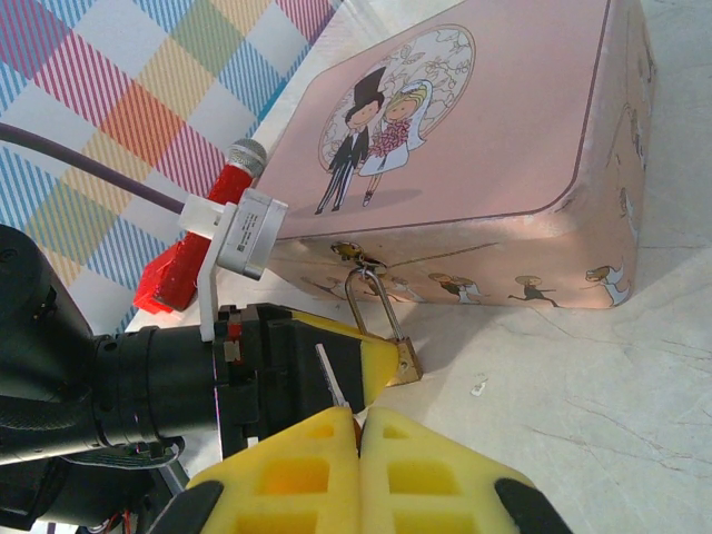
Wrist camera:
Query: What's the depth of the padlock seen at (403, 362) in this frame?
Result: 25.4 centimeters
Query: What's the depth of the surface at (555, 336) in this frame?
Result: 22.0 centimeters
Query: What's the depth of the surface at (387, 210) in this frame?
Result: 21.9 centimeters
